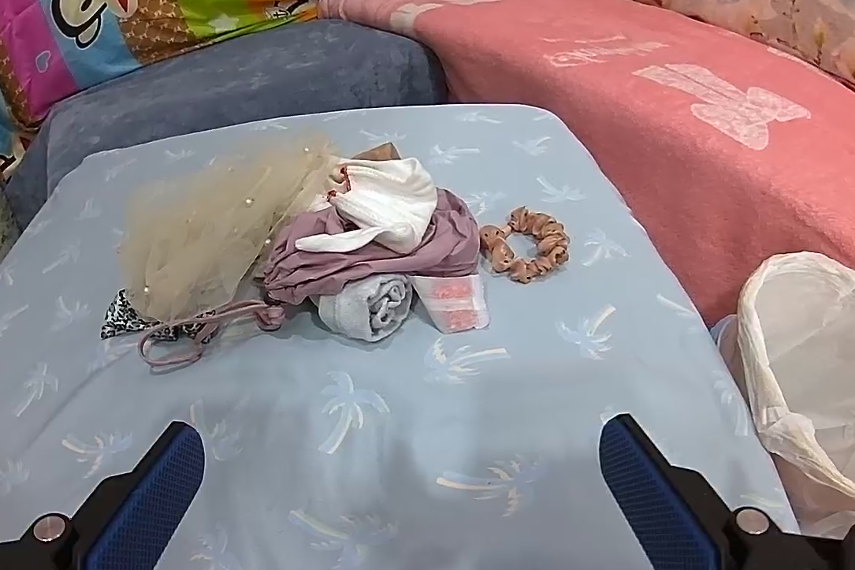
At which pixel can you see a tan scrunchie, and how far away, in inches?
x=524, y=244, 15.0 inches
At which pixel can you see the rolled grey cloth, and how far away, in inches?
x=369, y=307, 11.5 inches
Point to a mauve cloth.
x=377, y=256
